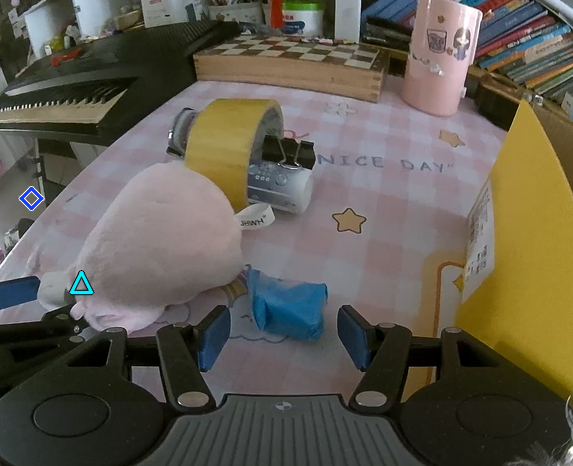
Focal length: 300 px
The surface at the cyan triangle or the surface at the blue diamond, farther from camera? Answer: the surface at the blue diamond
